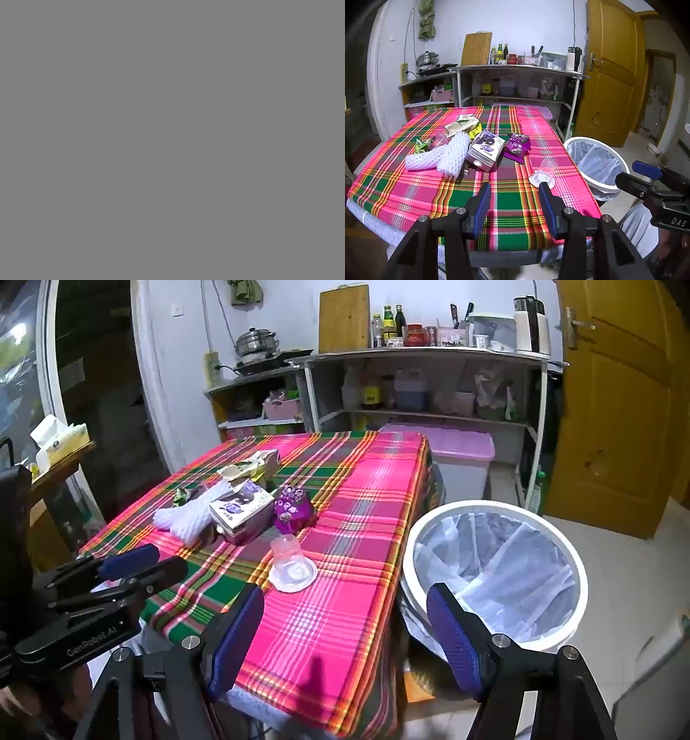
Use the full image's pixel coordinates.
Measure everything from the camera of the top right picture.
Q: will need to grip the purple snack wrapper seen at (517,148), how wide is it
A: 4.9 centimetres
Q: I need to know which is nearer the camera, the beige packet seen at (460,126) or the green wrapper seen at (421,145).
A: the green wrapper
